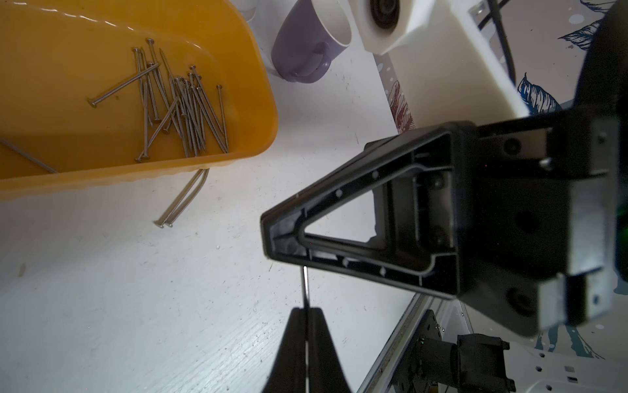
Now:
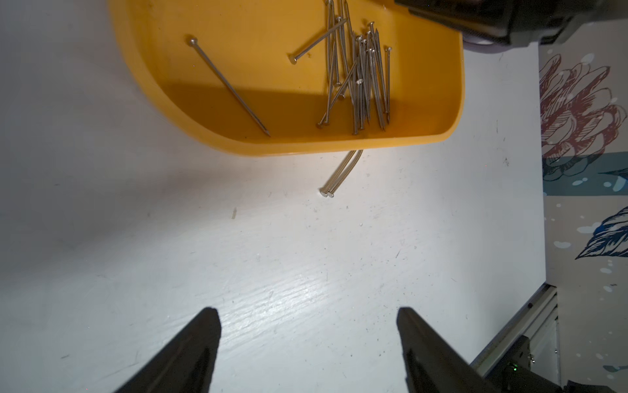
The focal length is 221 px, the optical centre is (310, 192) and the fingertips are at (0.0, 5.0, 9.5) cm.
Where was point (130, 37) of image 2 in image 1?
out of view
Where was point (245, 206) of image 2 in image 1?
[41, 258]
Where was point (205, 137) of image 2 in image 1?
out of view
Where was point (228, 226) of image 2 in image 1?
[12, 286]
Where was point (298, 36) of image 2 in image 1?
[102, 83]
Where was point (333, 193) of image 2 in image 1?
[172, 223]
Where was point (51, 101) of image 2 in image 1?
out of view
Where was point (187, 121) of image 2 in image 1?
out of view
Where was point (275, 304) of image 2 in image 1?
[103, 362]
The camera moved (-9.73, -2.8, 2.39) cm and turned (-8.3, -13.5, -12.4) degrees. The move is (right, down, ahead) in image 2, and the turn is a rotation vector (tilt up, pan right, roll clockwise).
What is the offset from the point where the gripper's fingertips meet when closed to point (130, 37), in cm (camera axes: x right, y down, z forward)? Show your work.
Same point in image 1: out of view, so can't triangulate
Depth by eye ≈ 7.8 cm
Right of the camera ≈ -6.4 cm
Down from the camera ≈ -5.2 cm
From the fingertips = (right, down, depth) − fingertips = (-6.4, -5.2, 7.8) − (0.0, 5.0, 9.5) = (-6.4, -10.2, -1.7) cm
Between the fingers? no
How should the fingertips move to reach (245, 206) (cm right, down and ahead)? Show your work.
Same point in image 1: (41, 258)
Lens distortion: small
With the camera's turn undone = (41, 258) rotated by (8.3, 13.5, 12.4) degrees = (142, 174)
Shift in x = 142 − 245 = -103 px
Pixels from centre = 142 − 310 = -168 px
Depth = (focal length × move right − pixels from centre × move ahead) ÷ shift = (221 × (-9.73) − (-168) × 2.39) ÷ (-103) = (-2150.33 − (-401.52)) ÷ (-103) = -1748.81 ÷ (-103) = 17.0 cm
Right of the camera = (x − centre x) × depth ÷ focal length = (245 − 310) × 17.0 ÷ 221 = -5.0 cm
Down from the camera = (y − centre y) × depth ÷ focal length = (206 − 192) × 17.0 ÷ 221 = 1.1 cm
From the fingertips = (right, down, depth) − fingertips = (-5.0, 1.1, 17.0) − (0.0, 5.0, 9.5) = (-5.0, -3.9, 7.5) cm
Between the fingers? no
